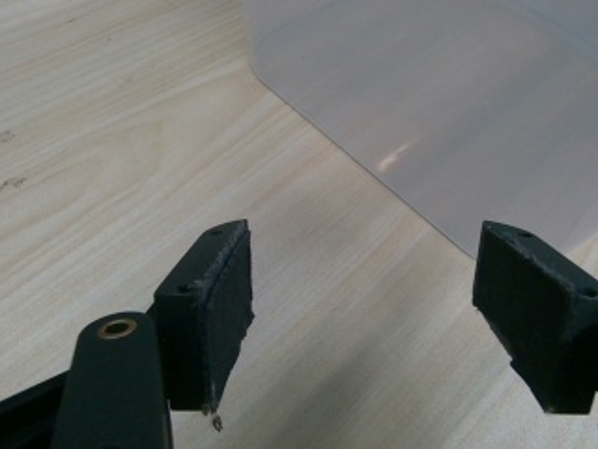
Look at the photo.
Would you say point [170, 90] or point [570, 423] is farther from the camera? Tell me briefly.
Point [170, 90] is further away.
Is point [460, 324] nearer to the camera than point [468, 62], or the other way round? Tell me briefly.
That would be point [460, 324].
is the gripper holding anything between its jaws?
no, there's nothing between the jaws.
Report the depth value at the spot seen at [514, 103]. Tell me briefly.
About 195 mm from the camera.
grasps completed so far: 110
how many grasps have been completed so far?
110 grasps have been completed so far.
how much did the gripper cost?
can't tell from a photo
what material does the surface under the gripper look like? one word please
wood
